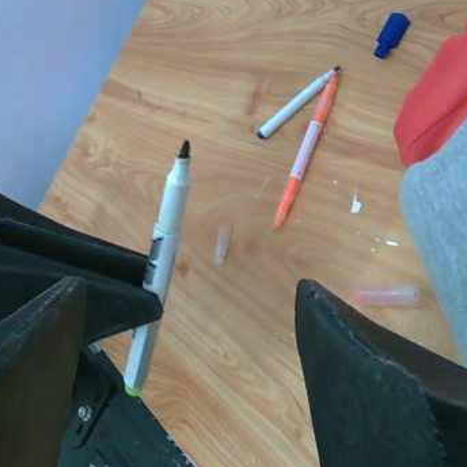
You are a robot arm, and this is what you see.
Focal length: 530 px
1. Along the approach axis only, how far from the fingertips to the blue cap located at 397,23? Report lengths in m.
0.282
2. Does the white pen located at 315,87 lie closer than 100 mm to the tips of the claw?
no
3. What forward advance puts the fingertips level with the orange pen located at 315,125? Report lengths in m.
0.245
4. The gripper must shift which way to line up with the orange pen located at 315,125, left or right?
right
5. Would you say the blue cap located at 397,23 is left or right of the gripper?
right
